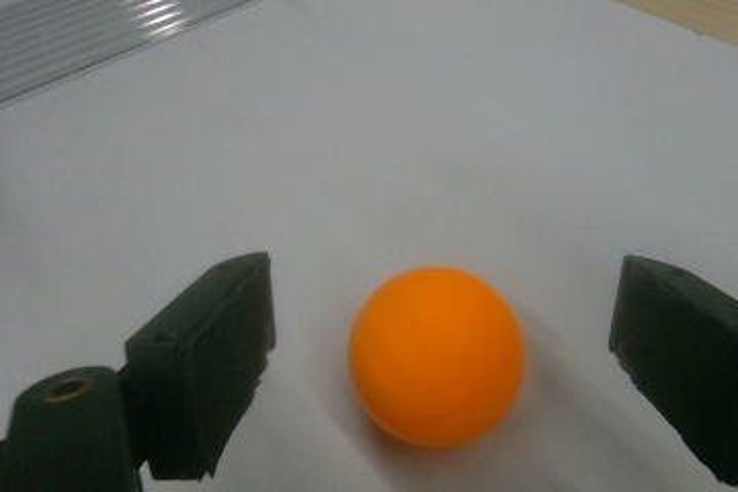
<question>distance camera the orange ball
(A) 149 mm (B) 33 mm (C) 90 mm (D) 55 mm</question>
<answer>(C) 90 mm</answer>
<question>The orange ball: how wide?
(A) 20 mm (B) 39 mm (C) 10 mm (D) 76 mm</question>
<answer>(B) 39 mm</answer>
